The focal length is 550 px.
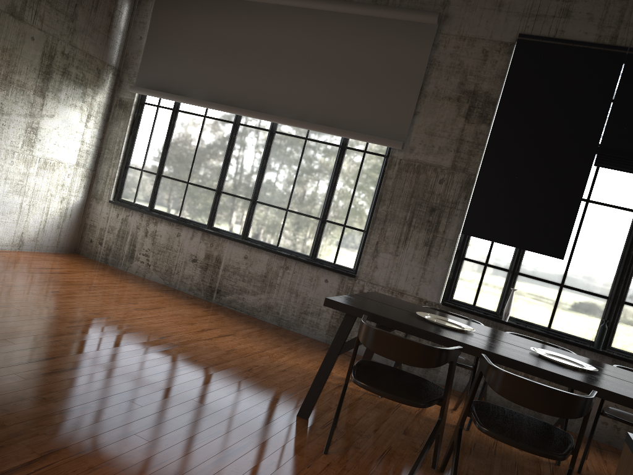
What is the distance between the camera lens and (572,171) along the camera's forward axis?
21.1 feet

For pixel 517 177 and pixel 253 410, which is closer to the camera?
pixel 253 410

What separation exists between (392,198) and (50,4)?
526 centimetres

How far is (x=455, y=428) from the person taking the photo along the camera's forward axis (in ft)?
13.1

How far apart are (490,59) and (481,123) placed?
2.62 feet

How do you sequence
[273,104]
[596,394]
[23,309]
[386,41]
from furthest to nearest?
[273,104] → [386,41] → [23,309] → [596,394]

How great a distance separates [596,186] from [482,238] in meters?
1.41

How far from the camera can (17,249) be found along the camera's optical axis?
7921mm

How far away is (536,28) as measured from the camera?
6597 mm

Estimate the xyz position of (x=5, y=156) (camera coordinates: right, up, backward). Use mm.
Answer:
(-4168, 1328, -7352)

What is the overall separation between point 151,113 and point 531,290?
244 inches

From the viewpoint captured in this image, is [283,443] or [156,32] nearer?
[283,443]

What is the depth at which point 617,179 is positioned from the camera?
6.33 m

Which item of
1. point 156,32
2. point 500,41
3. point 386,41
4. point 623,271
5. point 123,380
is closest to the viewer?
point 123,380

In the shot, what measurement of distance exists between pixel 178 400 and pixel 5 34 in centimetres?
554

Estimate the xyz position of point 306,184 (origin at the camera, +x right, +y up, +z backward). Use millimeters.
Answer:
(-143, 991, -7697)

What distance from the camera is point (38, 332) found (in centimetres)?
479

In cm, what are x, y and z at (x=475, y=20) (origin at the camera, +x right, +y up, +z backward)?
(199, 293, -685)

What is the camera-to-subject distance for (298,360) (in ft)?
20.2

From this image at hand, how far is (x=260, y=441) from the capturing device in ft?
12.6

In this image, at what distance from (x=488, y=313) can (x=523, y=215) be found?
1.27 meters

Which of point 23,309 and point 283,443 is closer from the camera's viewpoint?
point 283,443

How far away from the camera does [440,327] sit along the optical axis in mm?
4531
